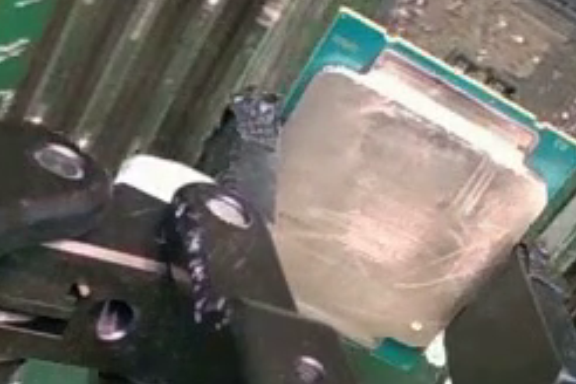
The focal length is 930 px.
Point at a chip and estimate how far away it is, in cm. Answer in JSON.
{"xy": [406, 200], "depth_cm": 14.4}
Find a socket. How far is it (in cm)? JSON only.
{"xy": [525, 12], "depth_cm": 17.2}
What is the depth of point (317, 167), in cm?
14.1
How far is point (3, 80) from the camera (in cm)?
16.8
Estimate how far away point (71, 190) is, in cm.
10.4
